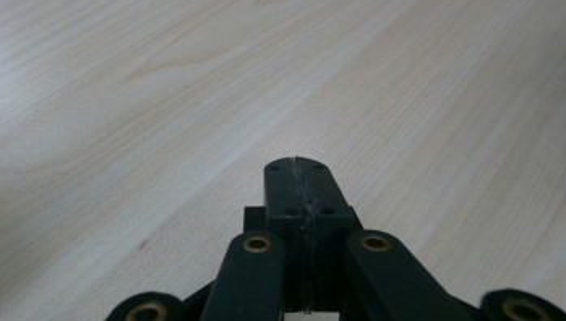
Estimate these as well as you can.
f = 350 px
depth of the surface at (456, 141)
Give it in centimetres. 17.4cm
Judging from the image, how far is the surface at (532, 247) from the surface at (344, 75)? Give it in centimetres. 11.4cm
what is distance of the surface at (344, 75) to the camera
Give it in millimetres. 185mm
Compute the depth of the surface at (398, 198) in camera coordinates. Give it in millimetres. 154mm
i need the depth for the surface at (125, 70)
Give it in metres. 0.169m
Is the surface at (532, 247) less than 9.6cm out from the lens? no
